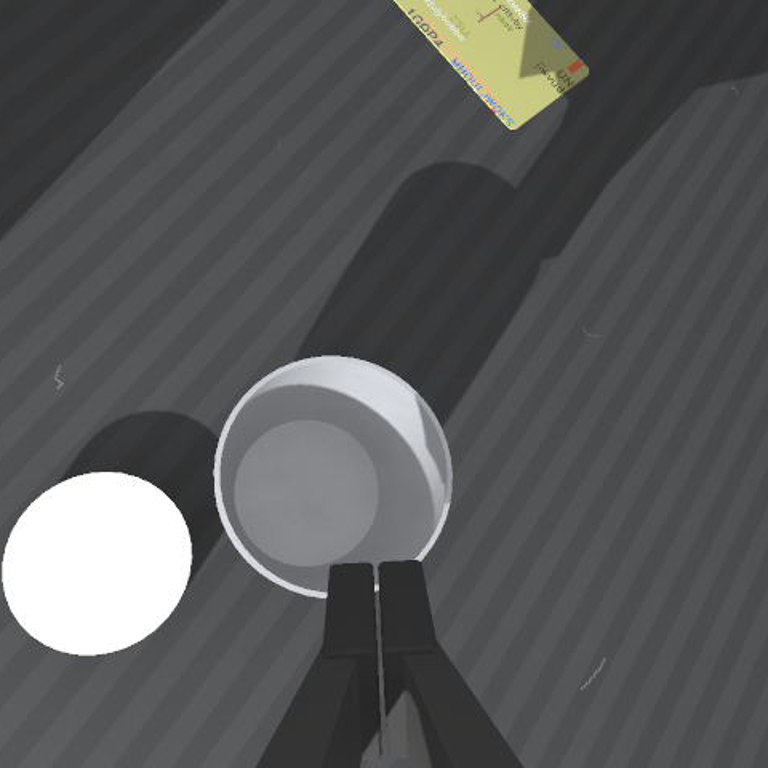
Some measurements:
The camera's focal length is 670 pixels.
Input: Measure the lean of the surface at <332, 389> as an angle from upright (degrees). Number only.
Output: 5
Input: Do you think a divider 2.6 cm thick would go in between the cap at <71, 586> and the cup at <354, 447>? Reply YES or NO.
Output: NO
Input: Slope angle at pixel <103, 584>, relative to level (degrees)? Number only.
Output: 0
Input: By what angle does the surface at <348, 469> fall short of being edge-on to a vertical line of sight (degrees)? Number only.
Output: 90
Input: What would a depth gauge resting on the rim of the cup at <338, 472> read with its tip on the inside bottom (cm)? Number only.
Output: 5.3
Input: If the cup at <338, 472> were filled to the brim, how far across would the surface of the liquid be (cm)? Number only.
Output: 5.8
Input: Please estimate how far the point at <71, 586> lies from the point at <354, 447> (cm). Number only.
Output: 9.4
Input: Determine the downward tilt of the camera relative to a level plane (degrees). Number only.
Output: 70
